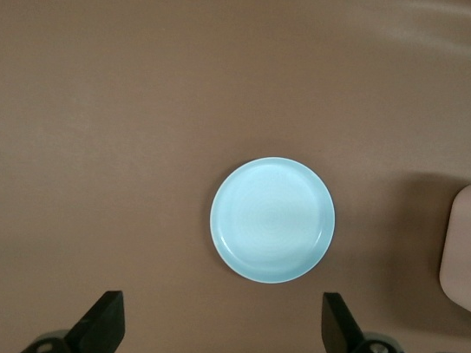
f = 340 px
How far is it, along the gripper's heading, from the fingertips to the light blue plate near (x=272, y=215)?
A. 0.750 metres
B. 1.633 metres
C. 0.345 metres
C
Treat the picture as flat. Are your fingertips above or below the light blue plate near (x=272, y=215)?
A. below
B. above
A
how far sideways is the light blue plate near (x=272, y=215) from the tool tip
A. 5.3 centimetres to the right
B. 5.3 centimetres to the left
A
